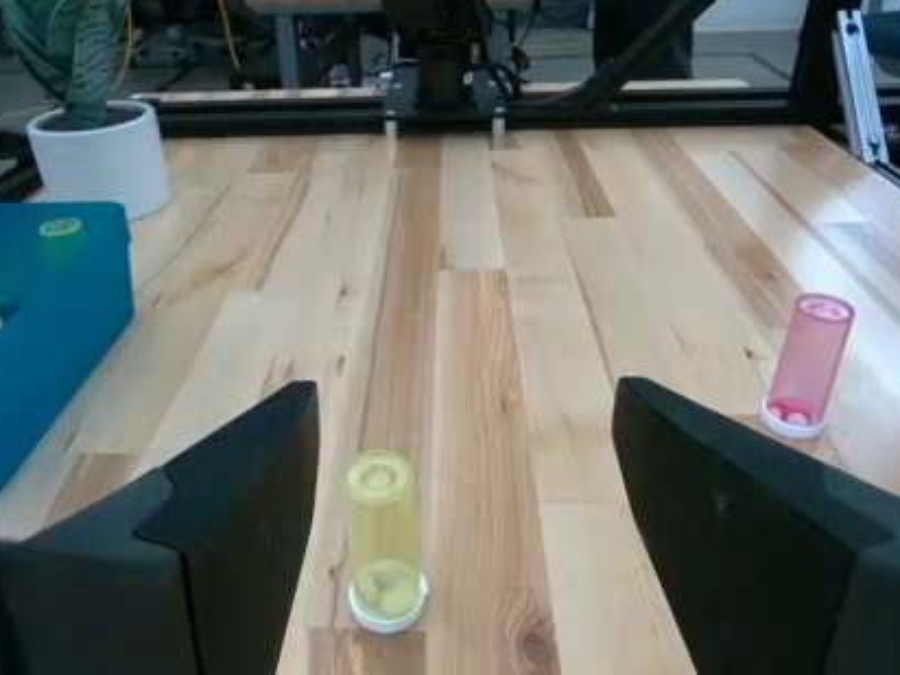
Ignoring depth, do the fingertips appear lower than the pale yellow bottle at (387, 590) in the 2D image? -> No.
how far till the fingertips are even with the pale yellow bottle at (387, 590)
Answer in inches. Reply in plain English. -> Along where the gripper points, the separation between its tips and the pale yellow bottle at (387, 590) is 3.7 in.
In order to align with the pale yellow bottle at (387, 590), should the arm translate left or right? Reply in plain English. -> The side of the gripper that the pale yellow bottle at (387, 590) is on is the left.
